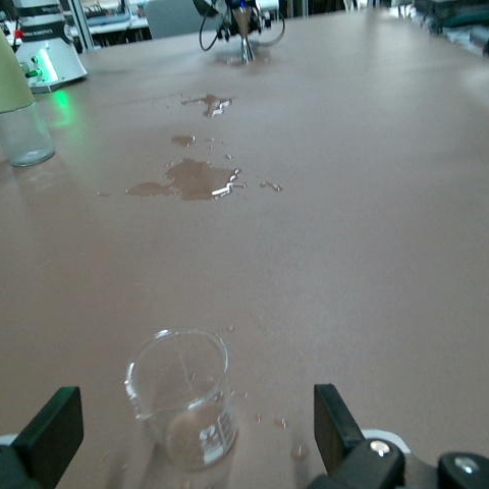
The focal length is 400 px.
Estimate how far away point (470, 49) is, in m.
0.830
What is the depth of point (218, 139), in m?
0.593
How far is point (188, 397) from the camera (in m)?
0.245
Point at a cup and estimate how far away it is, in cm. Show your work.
Location: (176, 384)
Opposite edges: (134, 406), (228, 394)
Size in pixels = √((228 - 134)² + (406 - 394)²) = 95 px
Real size ≈ 5.9 cm
Depth = focal length × real size / size in pixels = 400 × 5.9 / 95 = 24.8 cm
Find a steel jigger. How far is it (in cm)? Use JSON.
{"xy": [241, 15], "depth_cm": 99.9}
